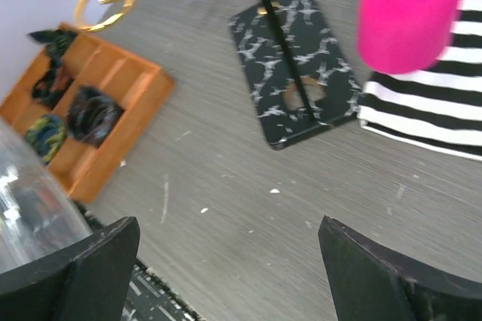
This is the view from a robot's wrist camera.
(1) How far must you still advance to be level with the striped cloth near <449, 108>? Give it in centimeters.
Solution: Looks like 23.4cm.
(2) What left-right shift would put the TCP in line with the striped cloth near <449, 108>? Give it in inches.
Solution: 10.0in right, approximately.
